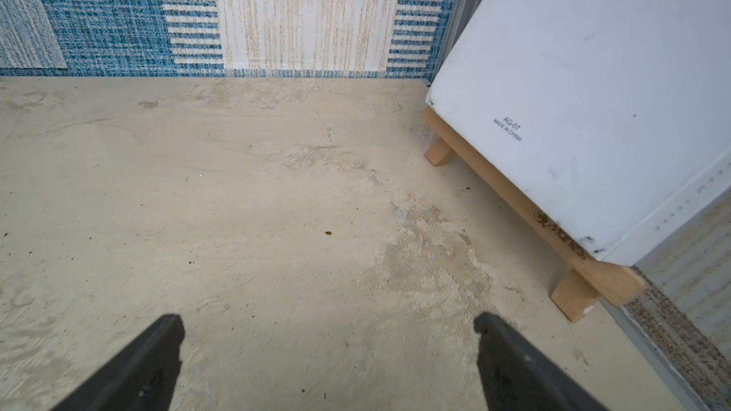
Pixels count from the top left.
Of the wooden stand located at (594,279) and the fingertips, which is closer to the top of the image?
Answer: the wooden stand located at (594,279)
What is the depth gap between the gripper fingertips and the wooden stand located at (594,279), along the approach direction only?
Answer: 7.3 cm
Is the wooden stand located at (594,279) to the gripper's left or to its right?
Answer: right
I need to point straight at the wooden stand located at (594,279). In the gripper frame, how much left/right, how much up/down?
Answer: 15.6 cm right, then 5.3 cm down
